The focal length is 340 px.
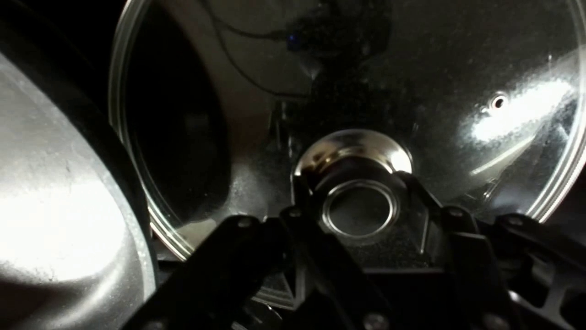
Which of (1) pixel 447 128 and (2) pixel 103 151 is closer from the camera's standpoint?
(2) pixel 103 151

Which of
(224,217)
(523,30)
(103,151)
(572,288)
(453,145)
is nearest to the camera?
(572,288)

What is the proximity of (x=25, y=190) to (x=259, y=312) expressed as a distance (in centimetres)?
18.1

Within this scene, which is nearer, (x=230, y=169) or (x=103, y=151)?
(x=103, y=151)

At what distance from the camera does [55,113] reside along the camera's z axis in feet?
0.37

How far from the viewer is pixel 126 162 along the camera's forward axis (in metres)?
0.14

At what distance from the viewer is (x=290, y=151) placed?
0.678ft

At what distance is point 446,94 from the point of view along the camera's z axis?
18.9cm

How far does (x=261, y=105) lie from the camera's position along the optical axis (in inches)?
7.60

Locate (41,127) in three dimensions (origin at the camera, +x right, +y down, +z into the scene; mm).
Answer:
(-135, -21, 179)

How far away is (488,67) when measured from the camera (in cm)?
18.2

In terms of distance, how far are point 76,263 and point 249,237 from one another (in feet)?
0.57

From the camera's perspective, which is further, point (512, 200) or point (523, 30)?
point (512, 200)

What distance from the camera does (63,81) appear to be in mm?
125

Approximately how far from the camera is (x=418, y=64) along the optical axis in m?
0.18

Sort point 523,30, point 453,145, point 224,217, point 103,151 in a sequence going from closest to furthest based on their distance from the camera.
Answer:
point 103,151
point 523,30
point 453,145
point 224,217

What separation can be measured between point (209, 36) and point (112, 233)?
131 mm

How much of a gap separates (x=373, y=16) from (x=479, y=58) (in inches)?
2.45

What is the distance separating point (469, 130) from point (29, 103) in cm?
24.2

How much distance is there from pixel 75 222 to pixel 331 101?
172mm

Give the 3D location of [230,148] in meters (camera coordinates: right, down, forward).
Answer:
(-0.039, -0.011, 0.207)

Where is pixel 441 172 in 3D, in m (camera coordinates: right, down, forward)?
(0.092, 0.004, 0.211)

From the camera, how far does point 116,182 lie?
0.13 m
